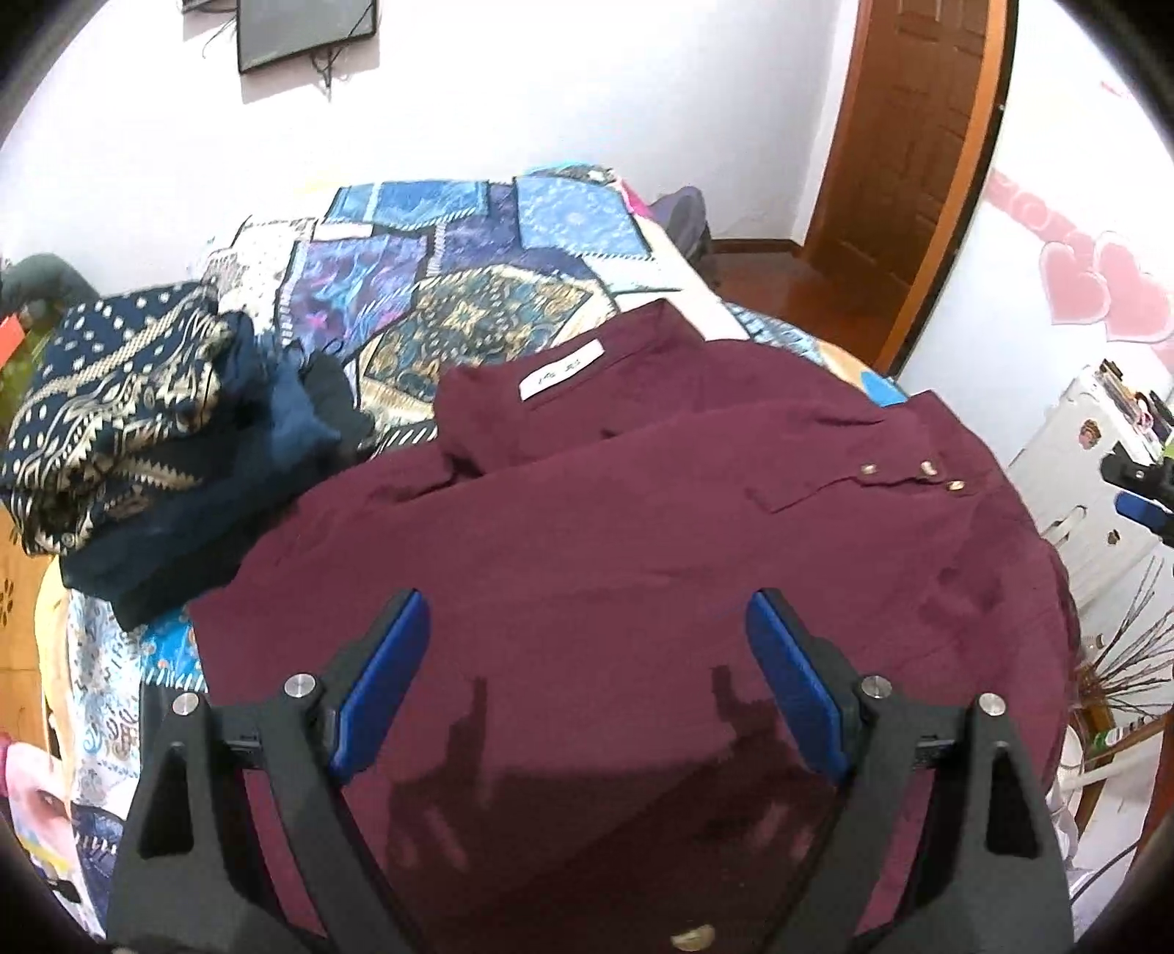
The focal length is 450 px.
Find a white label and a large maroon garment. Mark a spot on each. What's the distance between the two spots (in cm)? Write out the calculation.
White label: at (548, 376), depth ≈ 30.7 cm
Large maroon garment: at (588, 776), depth ≈ 13.7 cm
Offset across the image ≈ 18.0 cm
Depth offset = 30.7 - 13.7 = 17.0 cm
Straight-line distance = sqrt(offset across the image^2 + depth offset^2) = sqrt(18.0^2 + 17.0^2) = 24.8 cm
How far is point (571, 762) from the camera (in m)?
0.143
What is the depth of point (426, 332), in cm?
33.9
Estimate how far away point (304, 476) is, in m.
0.251
